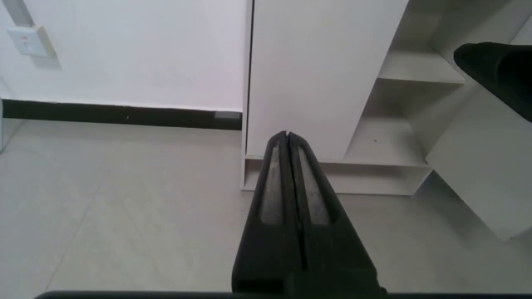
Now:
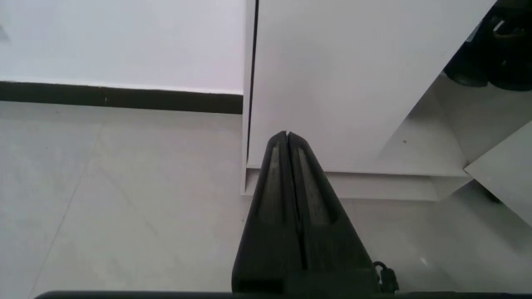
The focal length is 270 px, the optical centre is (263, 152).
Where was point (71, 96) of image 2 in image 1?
[100, 115]
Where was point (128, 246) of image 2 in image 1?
[145, 229]
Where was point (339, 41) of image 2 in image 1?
[307, 50]
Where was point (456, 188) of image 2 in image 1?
[422, 181]
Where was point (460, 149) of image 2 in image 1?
[419, 145]
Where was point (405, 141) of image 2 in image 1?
[374, 140]
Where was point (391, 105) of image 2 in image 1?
[351, 99]
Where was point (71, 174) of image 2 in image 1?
[97, 175]
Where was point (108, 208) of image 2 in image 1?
[128, 200]
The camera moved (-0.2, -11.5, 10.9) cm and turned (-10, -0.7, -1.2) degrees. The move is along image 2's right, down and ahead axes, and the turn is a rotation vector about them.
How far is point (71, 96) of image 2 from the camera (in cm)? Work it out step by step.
Match in image 1: (100, 115)
Lens distortion: small
Without the rotation = (100, 115) rotated by (10, 0.7, 1.2) degrees = (99, 62)
Shift in y = 62 - 96 = -34 px
Pixels from centre = 62 - 152 = -90 px
Depth = (focal length * move down - pixels from centre * move ahead) / shift = (270 * (-11.5) - (-90) * 10.9) / (-34) = (-3105 - (-981)) / (-34) = -2124 / (-34) = 62.5 cm
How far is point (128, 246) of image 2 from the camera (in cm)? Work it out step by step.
Match in image 1: (145, 229)
Lens distortion: small
Without the rotation = (145, 229) rotated by (10, 0.7, 1.2) degrees = (152, 177)
Shift in y = 177 - 246 = -69 px
Pixels from centre = 177 - 152 = 25 px
Depth = (focal length * move down - pixels from centre * move ahead) / shift = (270 * (-11.5) - 25 * 10.9) / (-69) = (-3105 - 272.5) / (-69) = -3377.5 / (-69) = 48.9 cm
